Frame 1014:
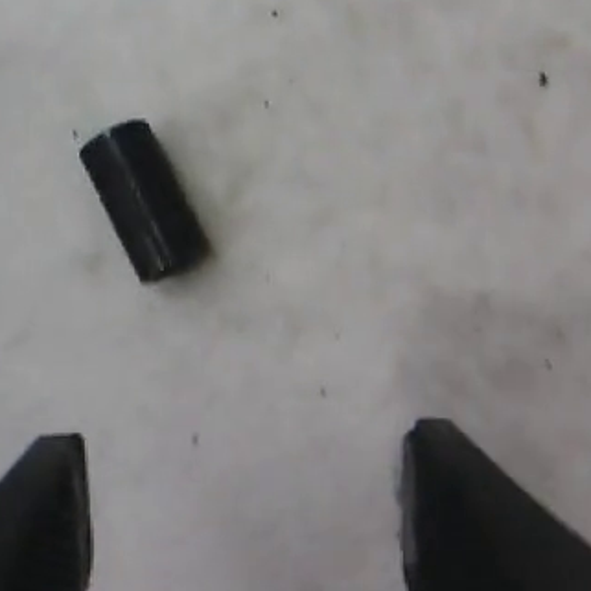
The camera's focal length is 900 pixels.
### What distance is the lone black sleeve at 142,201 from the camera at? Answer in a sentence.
The camera is 219mm from the lone black sleeve at 142,201.

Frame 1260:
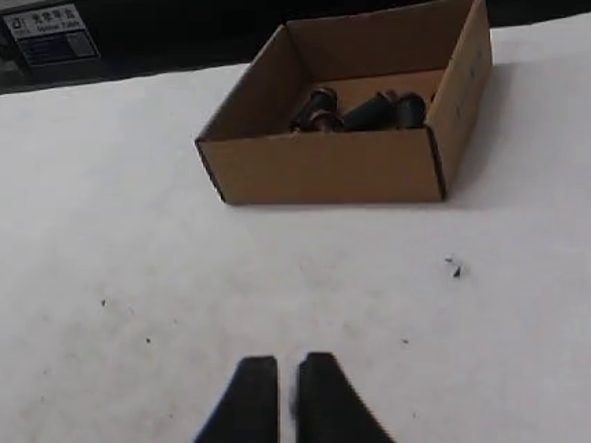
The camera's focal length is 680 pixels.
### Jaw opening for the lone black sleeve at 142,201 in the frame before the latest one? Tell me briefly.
Around 19mm, I'd say.

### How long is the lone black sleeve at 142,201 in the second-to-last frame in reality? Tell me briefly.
Maybe 40mm.

